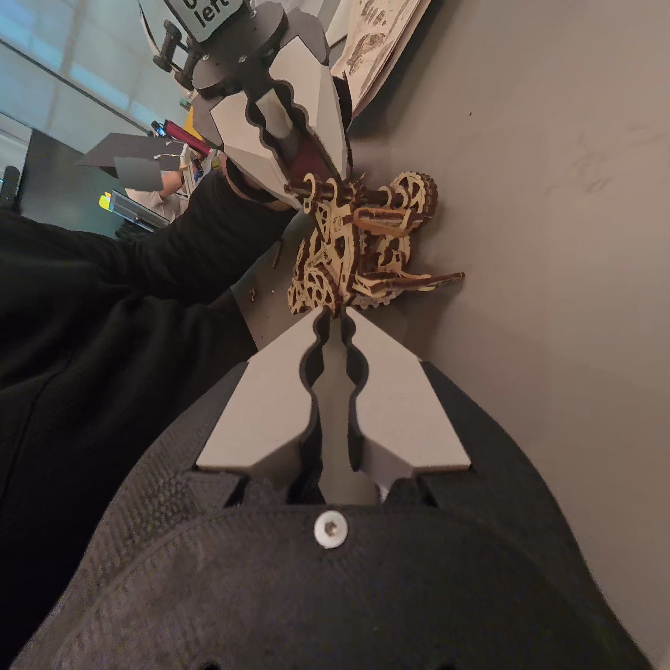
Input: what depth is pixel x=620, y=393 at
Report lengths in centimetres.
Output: 9.0 cm
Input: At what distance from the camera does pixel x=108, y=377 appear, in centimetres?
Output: 21.0 cm
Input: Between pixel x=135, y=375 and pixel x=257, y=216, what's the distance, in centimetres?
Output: 18.9 cm
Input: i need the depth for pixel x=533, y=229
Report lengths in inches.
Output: 4.9 in
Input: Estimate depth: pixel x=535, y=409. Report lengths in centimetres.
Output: 10.6 cm
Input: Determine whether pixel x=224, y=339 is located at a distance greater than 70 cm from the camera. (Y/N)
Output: N
